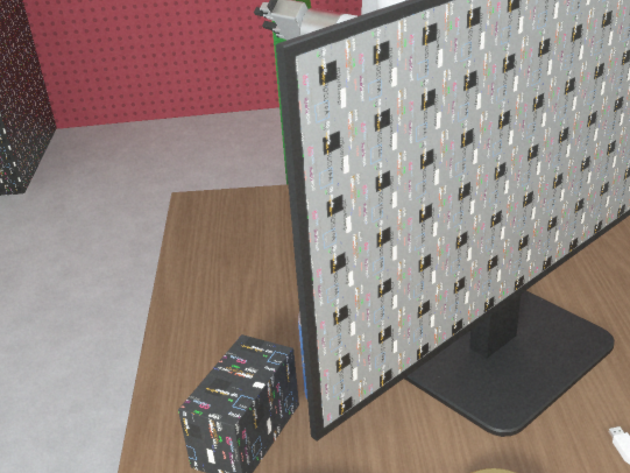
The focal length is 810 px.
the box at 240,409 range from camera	75.3 cm
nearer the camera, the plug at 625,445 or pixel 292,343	the plug at 625,445
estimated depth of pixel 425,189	68.0 cm
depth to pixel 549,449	79.1 cm
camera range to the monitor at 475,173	72.2 cm
